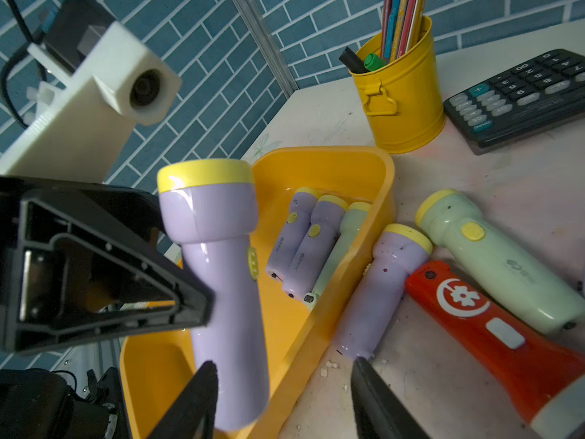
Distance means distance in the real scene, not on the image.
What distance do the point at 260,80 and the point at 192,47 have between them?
0.197 metres

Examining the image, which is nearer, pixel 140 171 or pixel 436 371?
pixel 436 371

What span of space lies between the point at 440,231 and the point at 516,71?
231mm

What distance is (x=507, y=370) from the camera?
0.502ft

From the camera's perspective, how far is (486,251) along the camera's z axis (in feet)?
0.645

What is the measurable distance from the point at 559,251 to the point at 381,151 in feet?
0.523

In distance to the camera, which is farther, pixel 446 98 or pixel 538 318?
pixel 446 98

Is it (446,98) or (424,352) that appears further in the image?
(446,98)

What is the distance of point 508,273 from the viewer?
182 millimetres

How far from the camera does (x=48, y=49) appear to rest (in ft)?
0.350

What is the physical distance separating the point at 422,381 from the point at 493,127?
0.812ft

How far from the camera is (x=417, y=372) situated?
0.203m

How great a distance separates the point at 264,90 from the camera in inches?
28.48

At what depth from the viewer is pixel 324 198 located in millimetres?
308

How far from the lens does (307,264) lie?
276mm

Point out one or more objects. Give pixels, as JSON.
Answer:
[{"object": "lilac flashlight", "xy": [223, 288]}]

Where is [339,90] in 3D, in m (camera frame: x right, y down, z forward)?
(0.104, -0.269, 0.572)

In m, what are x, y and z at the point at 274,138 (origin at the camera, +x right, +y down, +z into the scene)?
(-0.047, -0.183, 0.610)
